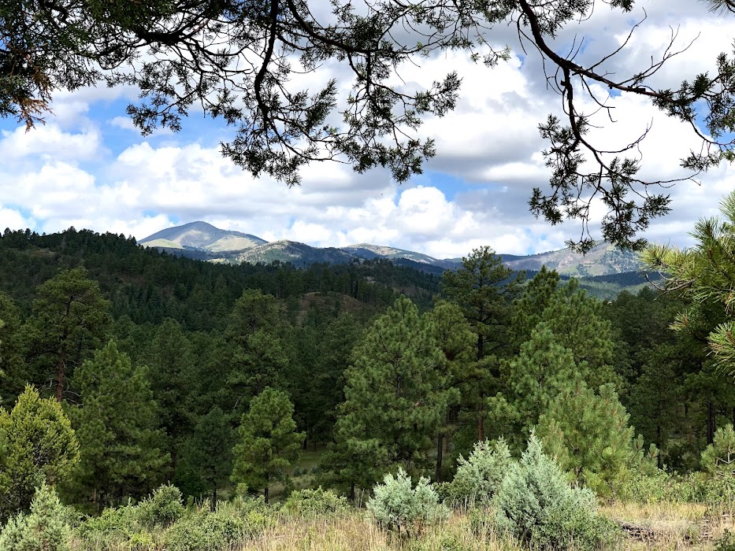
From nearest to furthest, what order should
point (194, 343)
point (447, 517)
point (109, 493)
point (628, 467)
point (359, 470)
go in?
point (447, 517) < point (628, 467) < point (359, 470) < point (109, 493) < point (194, 343)

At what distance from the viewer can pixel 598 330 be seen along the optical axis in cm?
2142

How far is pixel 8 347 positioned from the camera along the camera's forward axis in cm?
2678

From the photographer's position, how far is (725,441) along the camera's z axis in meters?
13.0

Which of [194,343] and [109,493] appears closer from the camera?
[109,493]

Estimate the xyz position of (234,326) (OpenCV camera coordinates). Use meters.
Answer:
(-9.72, 3.71, 37.62)

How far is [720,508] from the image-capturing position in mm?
7754

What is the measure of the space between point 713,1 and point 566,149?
2.11 meters

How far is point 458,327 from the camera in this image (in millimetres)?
24641

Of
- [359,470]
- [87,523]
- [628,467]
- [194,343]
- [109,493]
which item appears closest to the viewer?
[87,523]

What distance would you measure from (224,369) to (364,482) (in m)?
20.3

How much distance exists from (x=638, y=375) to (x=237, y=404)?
37721mm

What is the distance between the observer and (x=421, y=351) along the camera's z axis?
23.2 meters

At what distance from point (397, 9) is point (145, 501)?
1117 cm

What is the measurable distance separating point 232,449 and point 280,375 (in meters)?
9.93

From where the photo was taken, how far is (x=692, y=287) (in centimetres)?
480

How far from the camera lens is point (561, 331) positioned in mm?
20344

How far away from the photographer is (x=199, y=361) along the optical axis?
148 ft

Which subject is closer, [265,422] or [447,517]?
[447,517]

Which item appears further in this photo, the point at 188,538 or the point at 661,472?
the point at 661,472

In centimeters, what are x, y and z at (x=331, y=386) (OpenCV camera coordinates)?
(-329, 1004, 4672)

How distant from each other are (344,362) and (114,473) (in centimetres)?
2408

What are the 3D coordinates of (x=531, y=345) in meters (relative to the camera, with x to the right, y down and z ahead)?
(5.51, 2.37, 17.31)
